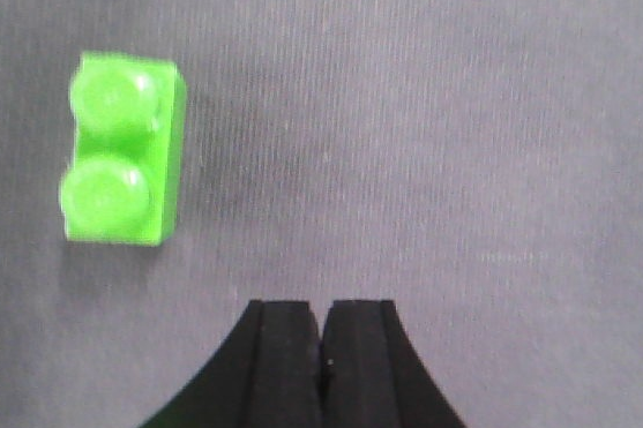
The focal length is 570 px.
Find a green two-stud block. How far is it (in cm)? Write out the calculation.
Location: (122, 150)
Edge pixels: (114, 242), (132, 57)
Size in the image = √((132 − 114)² + (242 − 57)²) = 186 px
Real size ≈ 6.2 cm
Depth = focal length × real size ÷ size in the image = 570 × 6.2 ÷ 186 = 19.0 cm
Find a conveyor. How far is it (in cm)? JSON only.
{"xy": [475, 98], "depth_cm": 24.3}
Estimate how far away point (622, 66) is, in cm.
24.9
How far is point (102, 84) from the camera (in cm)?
18.4
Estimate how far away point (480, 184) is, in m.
0.24
